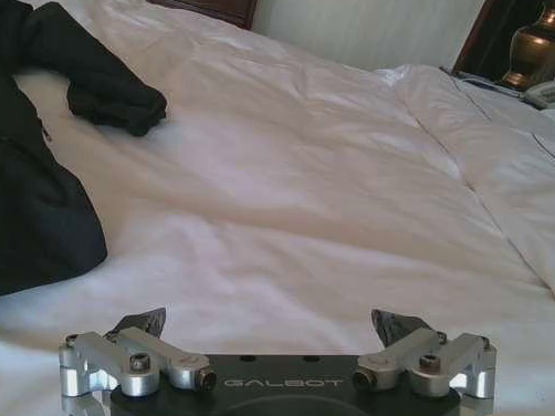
- 3D distance between point column 269, row 58 and point column 242, row 334: 1.074 meters.
- range point column 52, row 70 to point column 284, row 62: 0.748 meters.
- point column 269, row 58 camera depth: 1.253 meters.
- point column 284, row 62 z distance from camera: 1.240 meters.
- point column 242, row 334 z-depth: 0.316 meters.
